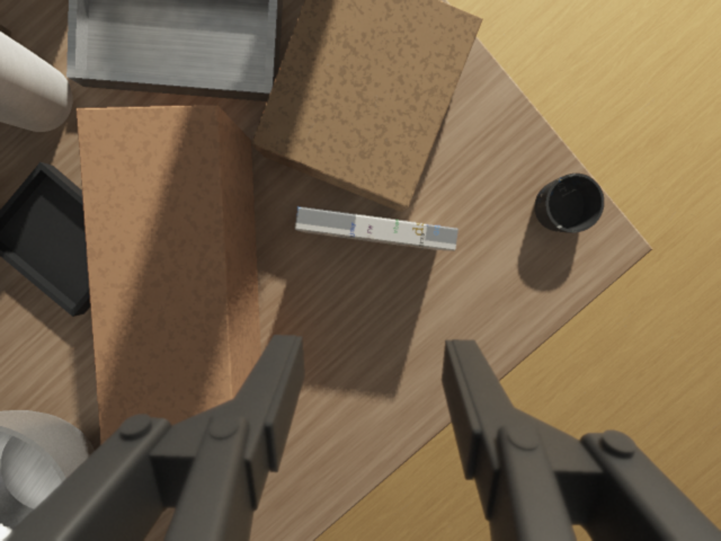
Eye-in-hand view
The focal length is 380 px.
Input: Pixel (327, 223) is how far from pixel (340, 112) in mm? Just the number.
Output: 73
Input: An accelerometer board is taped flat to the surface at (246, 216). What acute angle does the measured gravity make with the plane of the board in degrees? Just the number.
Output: 0
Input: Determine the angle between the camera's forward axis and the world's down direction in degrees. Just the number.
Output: 3
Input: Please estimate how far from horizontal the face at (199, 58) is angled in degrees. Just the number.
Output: 0
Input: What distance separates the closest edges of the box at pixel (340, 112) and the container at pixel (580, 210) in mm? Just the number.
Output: 87
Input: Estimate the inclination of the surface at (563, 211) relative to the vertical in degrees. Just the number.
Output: 90
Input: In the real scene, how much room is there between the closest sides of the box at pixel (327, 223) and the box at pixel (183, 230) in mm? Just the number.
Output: 37
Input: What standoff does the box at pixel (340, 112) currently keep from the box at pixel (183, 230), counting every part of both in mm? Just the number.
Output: 9
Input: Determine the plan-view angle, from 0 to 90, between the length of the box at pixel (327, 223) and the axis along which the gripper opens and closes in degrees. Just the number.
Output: 7
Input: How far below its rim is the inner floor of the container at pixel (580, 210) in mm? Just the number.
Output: 18
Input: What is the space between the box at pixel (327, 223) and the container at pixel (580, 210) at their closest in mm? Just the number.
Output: 70
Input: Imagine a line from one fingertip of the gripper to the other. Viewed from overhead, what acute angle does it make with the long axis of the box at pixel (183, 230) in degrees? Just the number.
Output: 87
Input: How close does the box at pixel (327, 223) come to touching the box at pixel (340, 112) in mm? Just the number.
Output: 10
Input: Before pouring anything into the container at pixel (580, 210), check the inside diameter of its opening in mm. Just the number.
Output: 37
